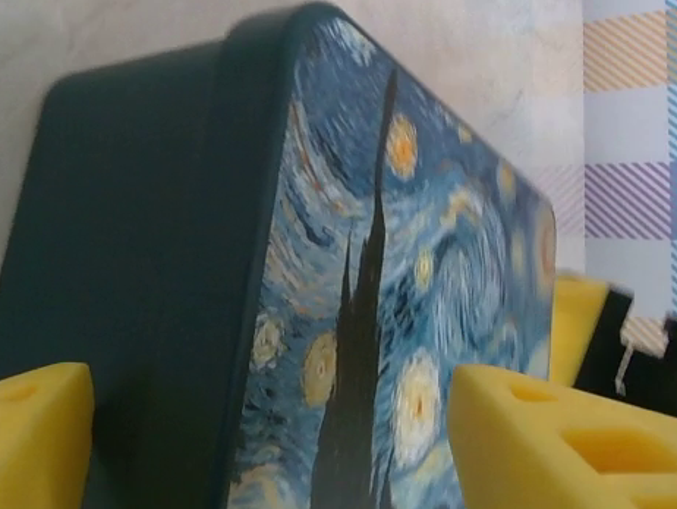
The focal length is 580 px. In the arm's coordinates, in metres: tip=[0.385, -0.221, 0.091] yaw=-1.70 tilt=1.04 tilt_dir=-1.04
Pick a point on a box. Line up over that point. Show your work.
Box: at (248, 308)
Going straight down, the gripper lands at: (273, 395)
Error right in the picture ≈ -0.013 m
Error up in the picture ≈ 0.015 m
Picture right, in the arm's axes = (cos(yaw), sin(yaw)) = (cos(-1.70), sin(-1.70)) = (-0.129, -0.992)
Picture up, in the arm's axes = (-sin(yaw), cos(yaw)) = (0.992, -0.129)
Move = error right * picture right + error up * picture up = -0.013 * (-0.129, -0.992) + 0.015 * (0.992, -0.129) = (0.017, 0.011) m
Goal = tip + move = (0.385, -0.221) + (0.017, 0.011) = (0.402, -0.210) m
Distance to move = sqrt(0.017^2 + 0.011^2) = 0.02025 m
Already lined up (within 0.02 m)? 0.02025 >= 0.02, so no
